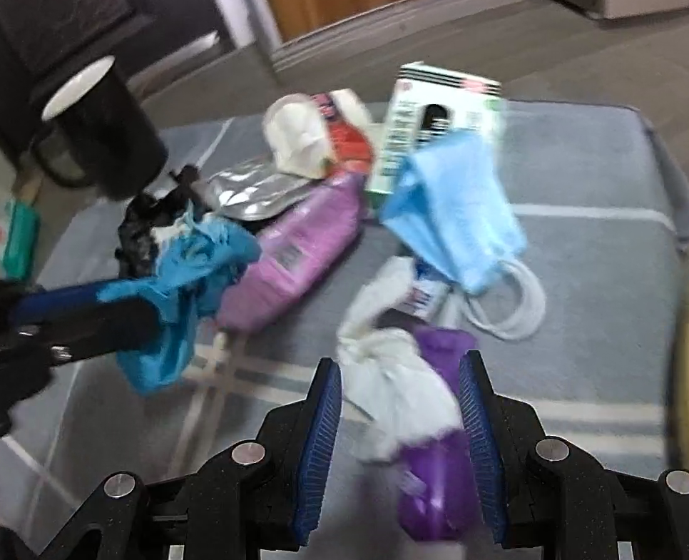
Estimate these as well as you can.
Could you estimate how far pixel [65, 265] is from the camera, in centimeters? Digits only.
35.3
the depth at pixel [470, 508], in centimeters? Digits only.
14.4
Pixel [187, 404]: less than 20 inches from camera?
yes
